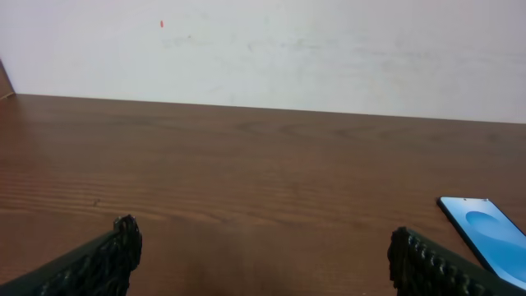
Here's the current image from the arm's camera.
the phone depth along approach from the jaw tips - 16.4 cm
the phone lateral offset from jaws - right: 27.2 cm
